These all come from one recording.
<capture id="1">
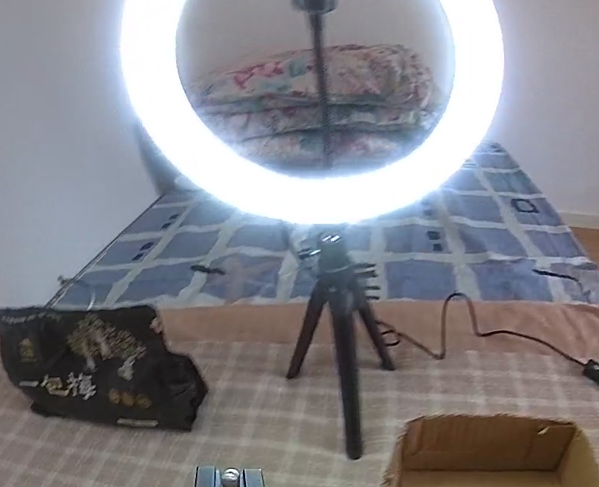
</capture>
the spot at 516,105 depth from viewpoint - 147.1 centimetres
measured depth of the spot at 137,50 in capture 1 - 28.8 centimetres
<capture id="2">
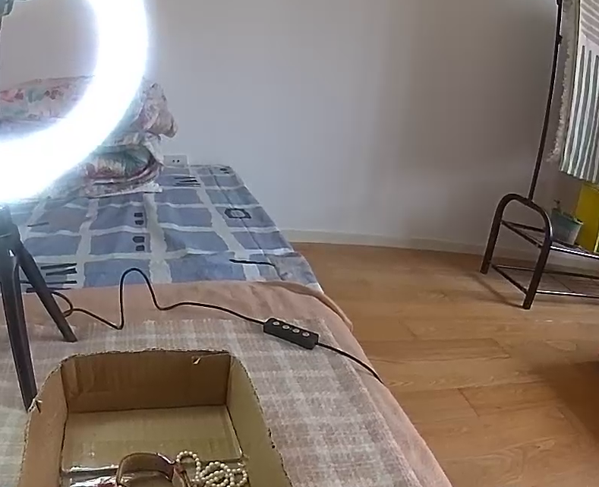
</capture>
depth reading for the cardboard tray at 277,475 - 29.3 centimetres
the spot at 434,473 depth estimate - 40.2 centimetres
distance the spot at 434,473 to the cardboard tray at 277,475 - 19.4 centimetres
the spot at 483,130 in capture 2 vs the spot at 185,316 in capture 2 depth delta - 138.0 centimetres
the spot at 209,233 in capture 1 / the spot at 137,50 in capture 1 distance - 68.8 centimetres
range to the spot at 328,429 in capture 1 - 43.4 centimetres
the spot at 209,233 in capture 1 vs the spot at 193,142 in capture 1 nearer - the spot at 193,142 in capture 1
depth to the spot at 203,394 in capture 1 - 48.7 centimetres
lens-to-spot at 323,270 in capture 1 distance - 40.4 centimetres
